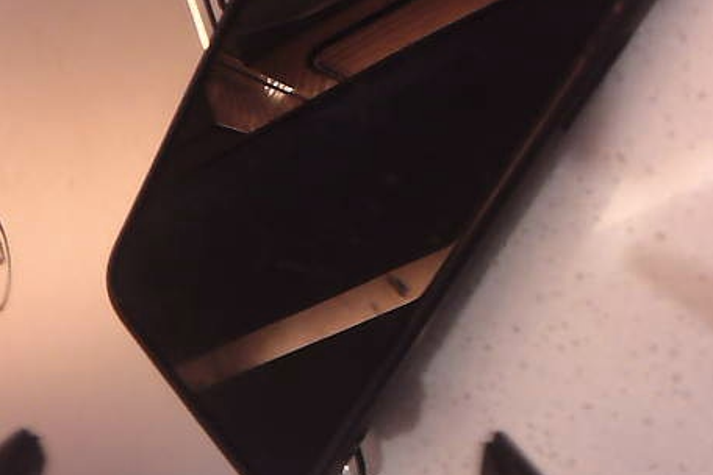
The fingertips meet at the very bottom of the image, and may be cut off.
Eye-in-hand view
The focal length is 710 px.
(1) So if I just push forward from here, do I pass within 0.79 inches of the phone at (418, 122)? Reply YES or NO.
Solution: NO.
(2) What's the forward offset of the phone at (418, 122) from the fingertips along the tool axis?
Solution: I'd say 0.061 metres.
